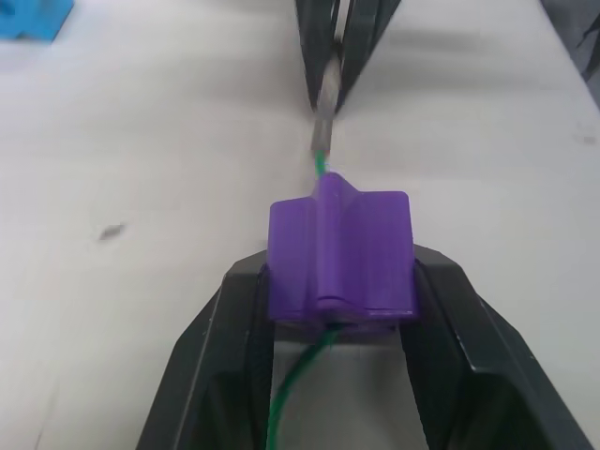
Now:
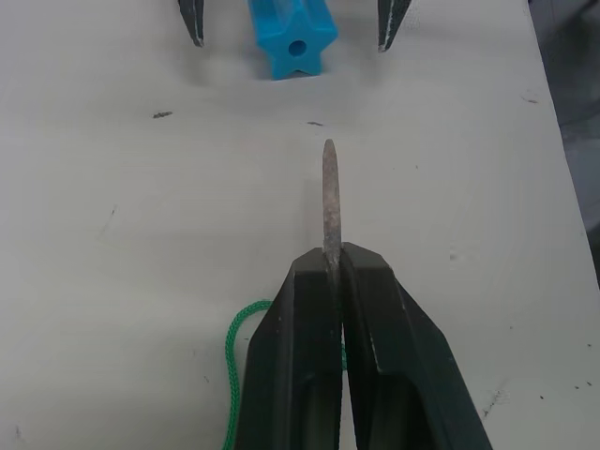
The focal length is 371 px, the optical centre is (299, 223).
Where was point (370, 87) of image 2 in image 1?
[379, 139]
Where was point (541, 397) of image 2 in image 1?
out of view
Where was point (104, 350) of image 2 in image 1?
out of view
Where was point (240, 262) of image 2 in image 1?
hidden
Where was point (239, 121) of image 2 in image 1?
[223, 208]
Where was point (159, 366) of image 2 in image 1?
out of view
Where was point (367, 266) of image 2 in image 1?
on the gripper
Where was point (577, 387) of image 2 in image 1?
out of view
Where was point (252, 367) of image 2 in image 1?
on the gripper
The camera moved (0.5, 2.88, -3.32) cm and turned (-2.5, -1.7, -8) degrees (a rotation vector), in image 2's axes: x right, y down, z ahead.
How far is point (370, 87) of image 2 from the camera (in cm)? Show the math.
Match in image 1: (379, 139)
Lens distortion: small
Corrected for the turn = (379, 139) rotated by (2.5, 1.7, 8) degrees = (404, 134)
Parallax in y = 134 − 87 = 47 px
Pixels from centre = 134 − 223 = -89 px
Depth = (focal length × move down − pixels from centre × move ahead) ÷ parallax = (371 × 2.88 − (-89) × (-3.32)) ÷ 47 = (1068.48 − 295.48) ÷ 47 = 773 ÷ 47 = 16.4 cm
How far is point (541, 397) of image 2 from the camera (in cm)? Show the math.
Match in image 1: out of view, so can't triangulate
Depth ≈ 10.6 cm
